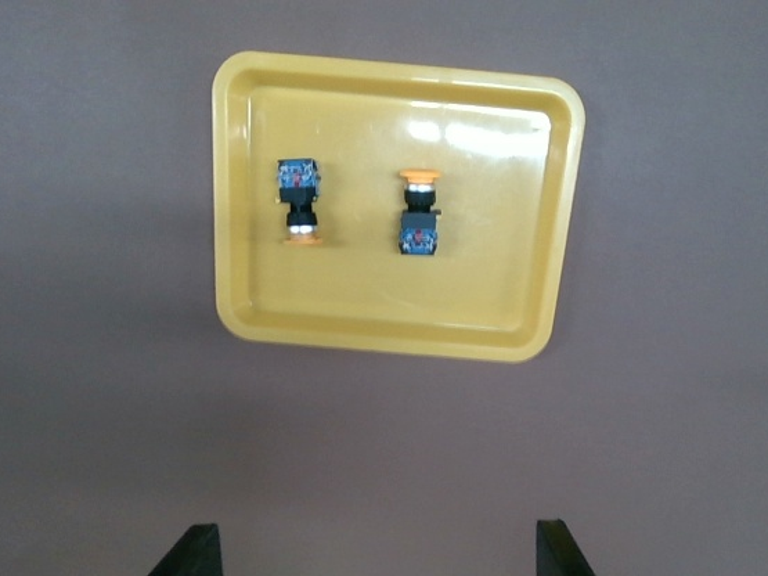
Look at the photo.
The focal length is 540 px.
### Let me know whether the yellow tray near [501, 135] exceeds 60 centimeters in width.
No

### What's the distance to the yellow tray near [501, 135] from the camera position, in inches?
19.8

